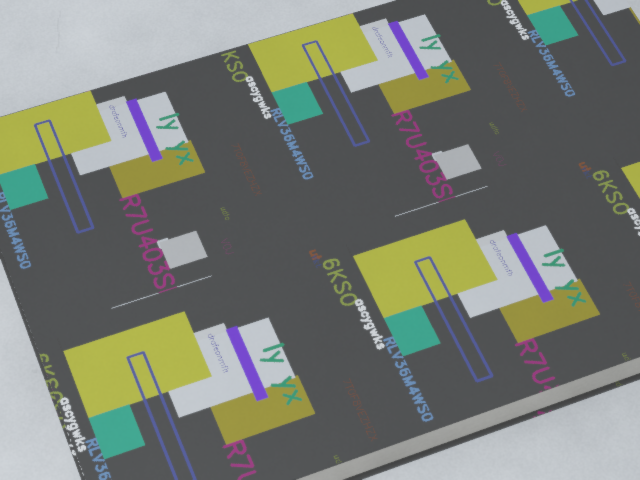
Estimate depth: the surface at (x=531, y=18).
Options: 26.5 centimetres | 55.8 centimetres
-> 55.8 centimetres
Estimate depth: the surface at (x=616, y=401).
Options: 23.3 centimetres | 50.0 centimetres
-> 50.0 centimetres
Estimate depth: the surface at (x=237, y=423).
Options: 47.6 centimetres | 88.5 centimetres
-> 47.6 centimetres
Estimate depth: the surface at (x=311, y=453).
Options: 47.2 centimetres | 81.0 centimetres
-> 47.2 centimetres
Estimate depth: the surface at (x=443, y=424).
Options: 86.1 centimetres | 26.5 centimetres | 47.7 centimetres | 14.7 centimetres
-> 47.7 centimetres
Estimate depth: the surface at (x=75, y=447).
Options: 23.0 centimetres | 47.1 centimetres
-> 47.1 centimetres
